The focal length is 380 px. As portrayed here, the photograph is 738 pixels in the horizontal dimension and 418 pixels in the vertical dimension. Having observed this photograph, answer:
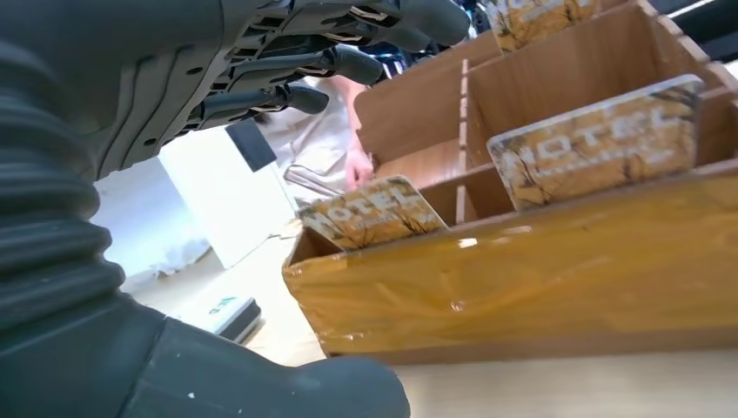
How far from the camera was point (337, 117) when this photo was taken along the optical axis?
85.2 cm

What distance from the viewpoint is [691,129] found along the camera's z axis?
0.097 m

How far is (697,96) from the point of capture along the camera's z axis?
3.58 inches

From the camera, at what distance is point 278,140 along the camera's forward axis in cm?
85.6

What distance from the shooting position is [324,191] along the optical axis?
816 millimetres
